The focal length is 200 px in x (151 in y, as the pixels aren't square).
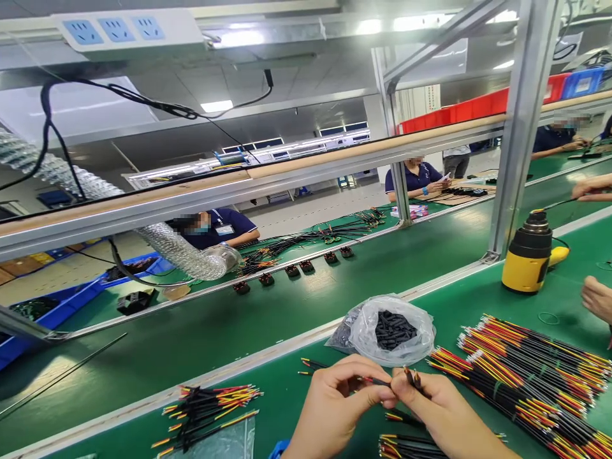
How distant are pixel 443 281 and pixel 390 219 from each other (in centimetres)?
60.6

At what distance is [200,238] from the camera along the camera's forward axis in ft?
4.12

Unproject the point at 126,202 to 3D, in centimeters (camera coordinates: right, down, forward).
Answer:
(-25.3, -5.1, 33.3)

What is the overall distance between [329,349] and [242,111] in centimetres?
118.1

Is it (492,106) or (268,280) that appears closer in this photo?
(492,106)

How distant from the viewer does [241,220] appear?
4.406ft

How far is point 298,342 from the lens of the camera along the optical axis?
510 mm

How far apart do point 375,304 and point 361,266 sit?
400 mm

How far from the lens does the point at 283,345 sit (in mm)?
517

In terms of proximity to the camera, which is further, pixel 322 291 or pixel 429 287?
pixel 322 291

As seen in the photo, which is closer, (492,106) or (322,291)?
(492,106)

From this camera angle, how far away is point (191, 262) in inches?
26.62

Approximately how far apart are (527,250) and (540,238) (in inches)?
1.70

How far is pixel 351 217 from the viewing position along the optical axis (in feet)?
4.06

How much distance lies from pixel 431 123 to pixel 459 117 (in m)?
0.10

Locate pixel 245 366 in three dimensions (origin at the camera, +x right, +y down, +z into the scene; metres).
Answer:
(-0.136, 0.422, 0.494)

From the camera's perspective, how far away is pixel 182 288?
0.95 meters

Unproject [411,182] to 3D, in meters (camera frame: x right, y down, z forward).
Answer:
(0.739, -0.444, 1.331)

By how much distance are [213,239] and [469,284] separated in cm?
126.1

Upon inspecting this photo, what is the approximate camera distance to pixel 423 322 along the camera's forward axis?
0.37 meters

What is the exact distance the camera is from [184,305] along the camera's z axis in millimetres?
891
